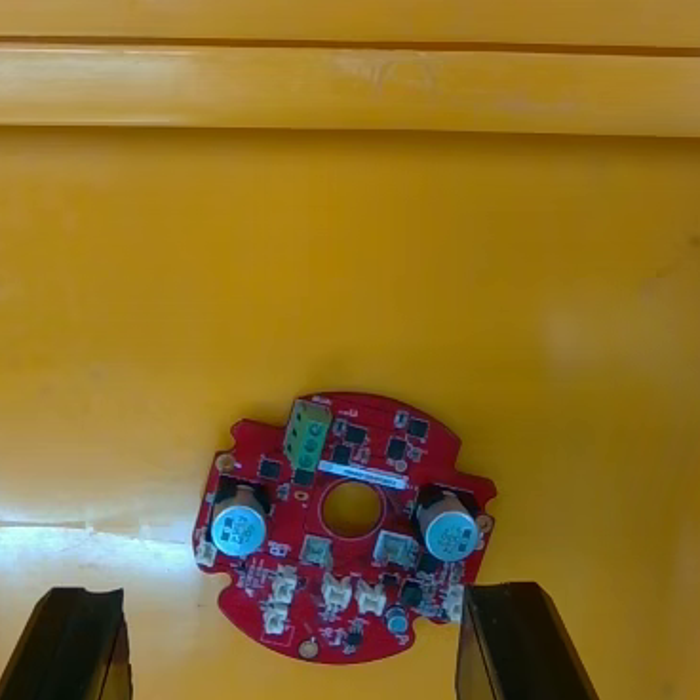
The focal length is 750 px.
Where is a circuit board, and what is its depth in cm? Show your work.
Location: (341, 529)
Edges: (207, 483), (476, 573)
Size in pixels = sqrt((476 - 207)^2 + (573 - 483)^2) = 284 px
True size: about 9.1 cm
Depth = focal length * true size / size in pixels = 750 * 9.1 / 284 = 24.0 cm
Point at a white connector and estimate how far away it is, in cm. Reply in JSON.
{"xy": [368, 602], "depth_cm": 23.2}
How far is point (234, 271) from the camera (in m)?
0.218
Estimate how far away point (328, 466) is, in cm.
23.1
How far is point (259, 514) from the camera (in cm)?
21.4
